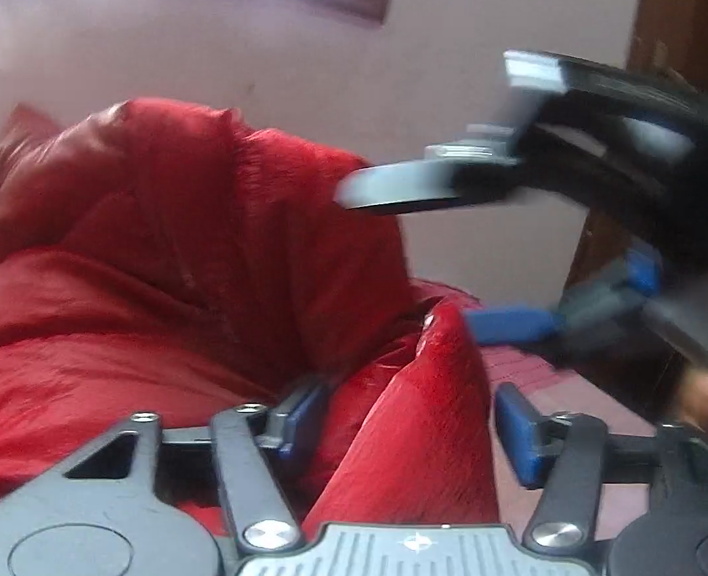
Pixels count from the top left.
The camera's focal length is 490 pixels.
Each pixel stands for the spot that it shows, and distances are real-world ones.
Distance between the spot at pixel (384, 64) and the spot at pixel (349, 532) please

Somewhere around 58.5 cm.

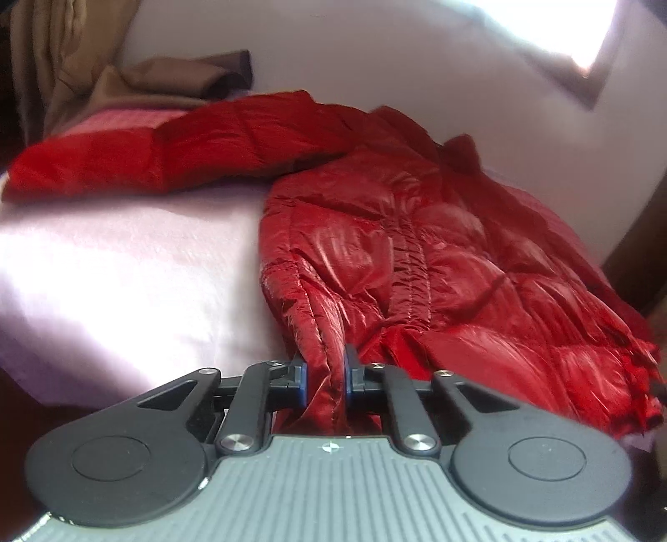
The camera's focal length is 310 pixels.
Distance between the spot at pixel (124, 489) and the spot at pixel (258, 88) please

Somewhere around 72.8 cm.

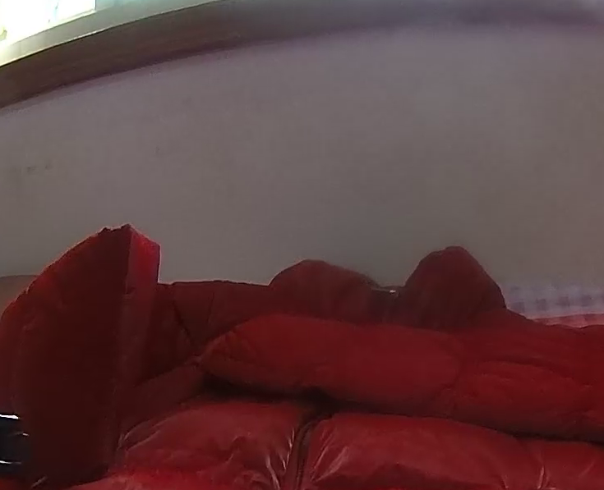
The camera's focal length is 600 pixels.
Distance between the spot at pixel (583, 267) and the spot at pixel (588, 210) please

Somewhere around 6.6 cm.

